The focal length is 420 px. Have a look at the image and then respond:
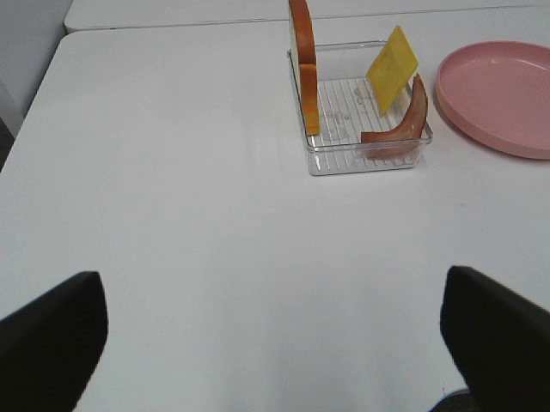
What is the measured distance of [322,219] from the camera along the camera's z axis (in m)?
0.438

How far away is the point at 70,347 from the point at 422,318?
32.9 centimetres

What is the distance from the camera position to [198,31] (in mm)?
678

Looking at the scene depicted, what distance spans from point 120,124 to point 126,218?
0.498 ft

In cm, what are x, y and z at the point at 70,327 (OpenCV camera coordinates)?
(-4.8, 3.3, 10.0)

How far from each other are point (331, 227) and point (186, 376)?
0.191 meters

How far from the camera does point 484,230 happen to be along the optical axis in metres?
0.426

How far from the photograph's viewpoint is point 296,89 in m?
0.531

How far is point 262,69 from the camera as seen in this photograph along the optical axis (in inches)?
24.03

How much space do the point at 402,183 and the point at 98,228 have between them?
0.325m

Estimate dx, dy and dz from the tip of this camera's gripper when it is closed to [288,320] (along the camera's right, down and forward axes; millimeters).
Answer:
(13, 84, 247)

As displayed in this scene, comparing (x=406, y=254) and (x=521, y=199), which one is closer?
(x=406, y=254)

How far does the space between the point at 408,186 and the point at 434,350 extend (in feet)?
0.583

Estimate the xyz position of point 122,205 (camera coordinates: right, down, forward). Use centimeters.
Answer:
(-16.0, 2.0, 45.3)

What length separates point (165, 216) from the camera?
1.453 ft

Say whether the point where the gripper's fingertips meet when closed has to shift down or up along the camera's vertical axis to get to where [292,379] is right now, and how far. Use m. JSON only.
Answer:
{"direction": "down", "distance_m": 0.120}

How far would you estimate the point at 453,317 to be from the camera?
115 mm

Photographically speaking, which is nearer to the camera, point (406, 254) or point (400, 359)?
point (400, 359)

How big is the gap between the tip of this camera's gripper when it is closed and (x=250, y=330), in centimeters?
25.9

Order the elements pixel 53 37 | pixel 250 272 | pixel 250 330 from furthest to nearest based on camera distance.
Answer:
pixel 53 37
pixel 250 272
pixel 250 330

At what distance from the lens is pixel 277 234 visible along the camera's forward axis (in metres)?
0.426

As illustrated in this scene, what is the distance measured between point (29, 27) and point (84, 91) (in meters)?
0.126

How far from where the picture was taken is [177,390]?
333 mm

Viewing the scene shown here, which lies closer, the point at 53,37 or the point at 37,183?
the point at 37,183

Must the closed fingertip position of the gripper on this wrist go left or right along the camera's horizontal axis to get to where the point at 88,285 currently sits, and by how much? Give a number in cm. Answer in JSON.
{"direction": "left", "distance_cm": 4.7}

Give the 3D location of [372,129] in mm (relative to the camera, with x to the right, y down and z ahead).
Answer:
(123, -72, 525)

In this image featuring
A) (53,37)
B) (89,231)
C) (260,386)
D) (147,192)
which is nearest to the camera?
(260,386)
